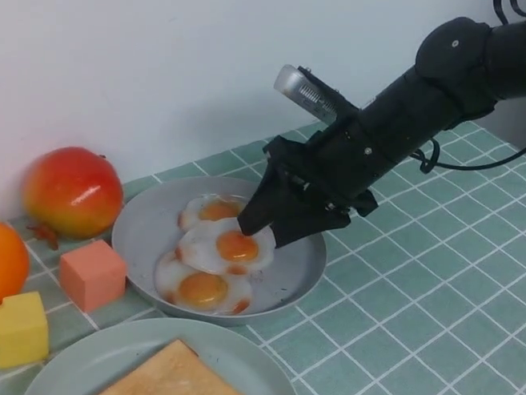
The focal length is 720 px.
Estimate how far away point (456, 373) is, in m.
0.601
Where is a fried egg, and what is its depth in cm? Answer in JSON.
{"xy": [218, 251], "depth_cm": 63.3}
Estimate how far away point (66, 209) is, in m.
0.577
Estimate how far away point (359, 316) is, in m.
0.631
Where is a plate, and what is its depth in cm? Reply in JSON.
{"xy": [115, 349], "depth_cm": 53.1}
